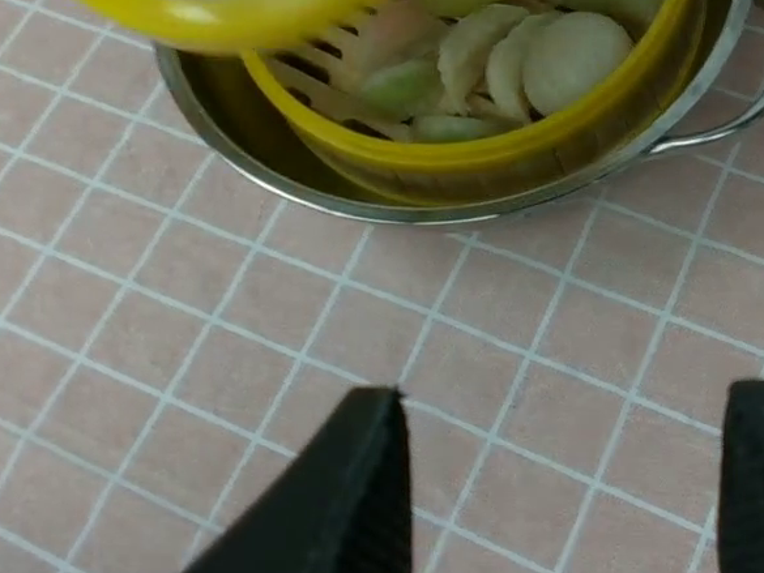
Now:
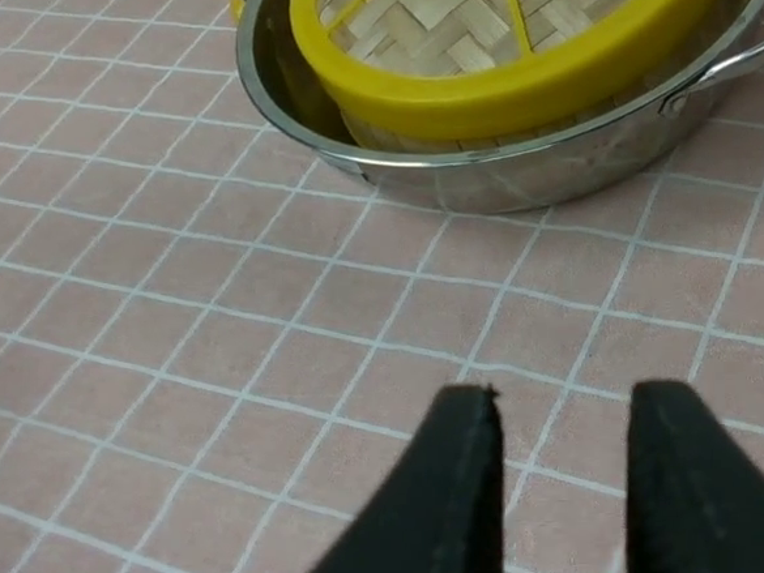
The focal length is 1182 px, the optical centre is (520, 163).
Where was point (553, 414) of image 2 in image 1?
[475, 469]
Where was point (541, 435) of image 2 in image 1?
[462, 491]
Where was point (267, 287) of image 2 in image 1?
[183, 273]
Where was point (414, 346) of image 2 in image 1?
[336, 370]
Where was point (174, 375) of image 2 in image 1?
[86, 366]
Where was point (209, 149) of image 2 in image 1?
[118, 80]
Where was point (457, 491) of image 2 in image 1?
on the gripper
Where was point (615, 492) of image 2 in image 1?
[527, 568]
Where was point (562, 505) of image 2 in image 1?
out of view
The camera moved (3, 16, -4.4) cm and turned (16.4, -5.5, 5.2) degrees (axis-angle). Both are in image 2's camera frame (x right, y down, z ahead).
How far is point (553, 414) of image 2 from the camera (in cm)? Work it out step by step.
In image 1: (475, 469)
Lens distortion: small
Without the rotation = (475, 469) rotated by (-16.4, 5.5, -5.2) degrees = (639, 870)
Disparity in y = 870 - 414 = 456 px
Pixels from centre = 870 - 163 = 707 px
Depth = (focal length · move down - pixels from centre · move ahead) / disparity = (1182 · 16 - 707 · (-4.4)) / 456 = (18912 - (-3110.8)) / 456 = 22022.8 / 456 = 48.3 cm
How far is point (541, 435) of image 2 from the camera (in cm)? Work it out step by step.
In image 1: (462, 491)
Lens distortion: small
Without the rotation = (462, 491) rotated by (-16.4, 5.5, -5.2) degrees = (627, 899)
Disparity in y = 899 - 435 = 464 px
Pixels from centre = 899 - 163 = 736 px
Depth = (focal length · move down - pixels from centre · move ahead) / disparity = (1182 · 16 - 736 · (-4.4)) / 464 = (18912 - (-3238.4)) / 464 = 22150.4 / 464 = 47.7 cm
